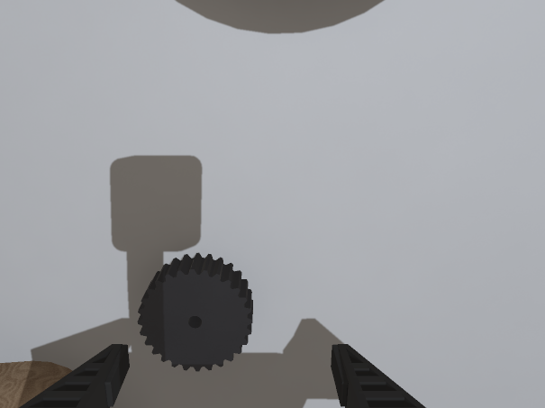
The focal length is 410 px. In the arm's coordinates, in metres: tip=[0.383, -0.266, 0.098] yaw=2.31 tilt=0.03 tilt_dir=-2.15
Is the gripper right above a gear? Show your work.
Gear: pixel (203, 298)
Where the gripper would land: (233, 319)
Error right in the image ≈ -0.014 m
Error up in the image ≈ 0.011 m
Image right, in the arm's axes = (cos(yaw), sin(yaw)) = (cos(2.31), sin(2.31)) = (-0.674, 0.739)
Image up, in the arm's axes = (-sin(yaw), cos(yaw)) = (-0.739, -0.674)
Move = error right × image right + error up × image up = -0.014 × (-0.674, 0.739) + 0.011 × (-0.739, -0.674) = (0.001, -0.018) m
Target = tip + move = (0.383, -0.266) + (0.001, -0.018) = (0.384, -0.284) m
Distance to move = √(0.001² + (-0.018)²) = 0.018 m
Lined up (within 0.02 m)? 0.018 < 0.02, so yes
